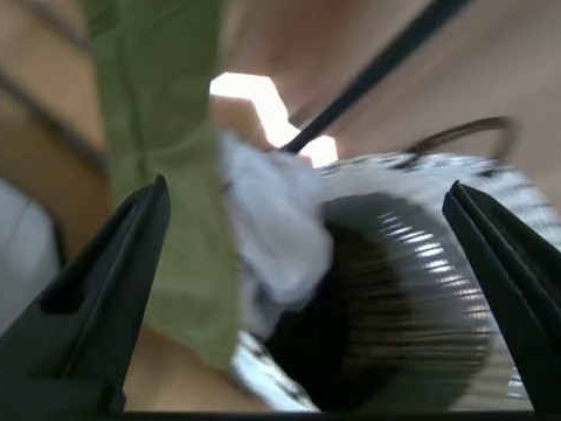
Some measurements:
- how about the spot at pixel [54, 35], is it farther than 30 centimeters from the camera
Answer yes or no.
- yes
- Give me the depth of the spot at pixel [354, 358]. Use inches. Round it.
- 30 inches
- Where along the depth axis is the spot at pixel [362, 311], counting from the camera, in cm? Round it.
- 78 centimeters
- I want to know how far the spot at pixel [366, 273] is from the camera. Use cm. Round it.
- 79 centimeters
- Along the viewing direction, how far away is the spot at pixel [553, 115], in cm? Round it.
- 61 centimeters
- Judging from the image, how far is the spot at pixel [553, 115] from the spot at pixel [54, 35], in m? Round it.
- 0.88 meters
